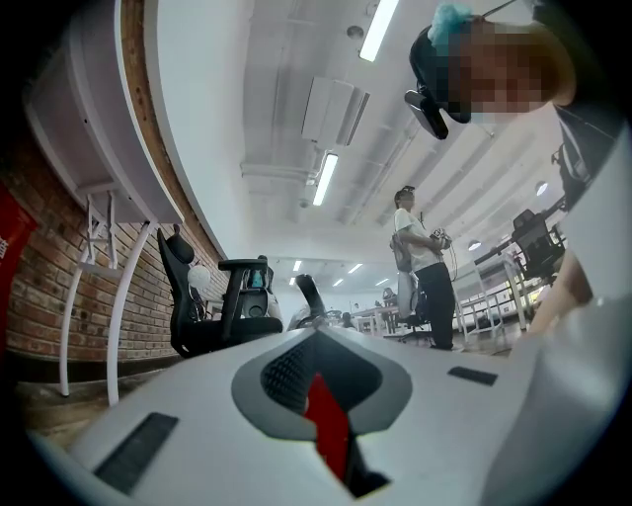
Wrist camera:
Measured in 3D, the distance from the spot at (272, 250) to the spot at (367, 240) is 2.9 m.
The z-distance from the camera to the spot at (311, 211) is 3.6 m.
Along the camera's viewing axis, the spot at (299, 258) is 4.0 m out.
From the lens, the spot at (365, 196) is about 3.3 m away.
From the lens, the spot at (361, 221) is about 4.1 m away.
Weighing the spot at (226, 325) against the spot at (367, 240) for camera distance, the nearer is the spot at (226, 325).
The straight-line distance between the spot at (299, 258) and the spot at (226, 325) is 3.5 m.
The camera depth at the spot at (272, 250) is 3.8 m.
